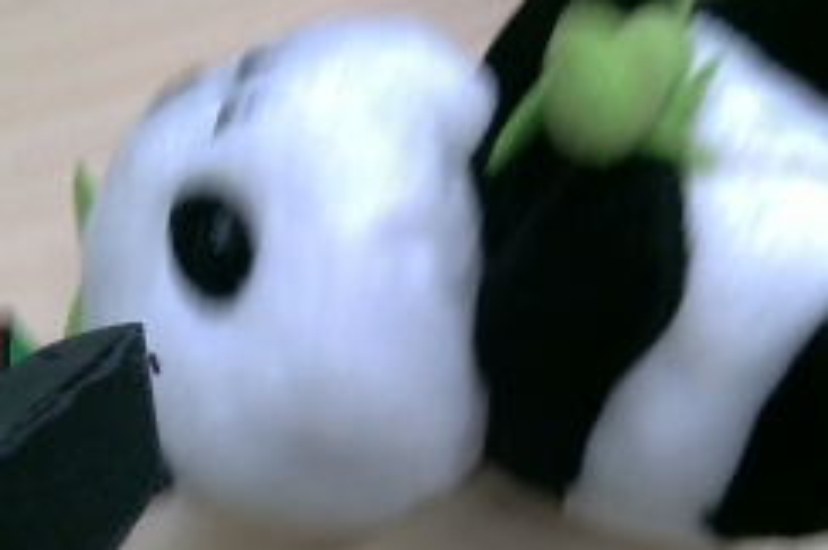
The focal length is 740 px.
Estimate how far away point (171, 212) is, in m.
0.15
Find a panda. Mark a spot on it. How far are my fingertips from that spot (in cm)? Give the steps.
Where the fingertips would meet: at (510, 361), depth ≈ 11.4 cm
Panda: at (279, 232), depth ≈ 14.8 cm
Ahead = object depth - fingertip depth = 14.8 - 11.4 = 3.4 cm
Right of the fingertips ≈ -4.3 cm
Down from the fingertips ≈ -2.4 cm
Total distance = √(ahead² + right² + down²) = √(3.4² + (-4.3)² + (-2.4)²) = 6.0 cm
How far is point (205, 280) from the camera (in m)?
0.15
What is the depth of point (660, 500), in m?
0.16
